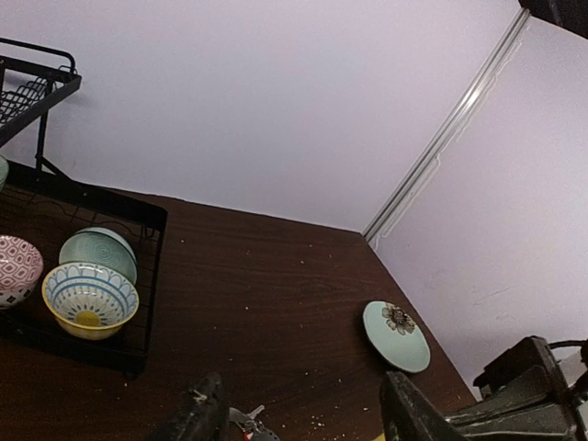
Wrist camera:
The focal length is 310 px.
**Question:** Estimate how far the spot at pixel [482, 254] lies from the pale green plate at pixel [394, 323] in the physical scene. I need it in inches. Leave out the unit.
**Answer:** 12.3

**Question:** What distance separates the spot at pixel [456, 358] from the camera (inches)? Leave out the unit.
**Answer:** 29.1

**Question:** Estimate how far from the lens the spot at pixel [362, 379] is. I need it in inches. Leave out the unit.
**Answer:** 20.3

**Question:** Need depth of the pale green plate at pixel [394, 323] from the camera. I need it in inches. Leave out the unit.
**Answer:** 27.2

**Question:** hey which is further back, the spot at pixel [482, 254] or the spot at pixel [166, 321]
**Answer:** spot at pixel [482, 254]

**Question:** Find the depth of the spot at pixel [299, 146]. I need it in inches. Leave out the unit.
**Answer:** 27.8

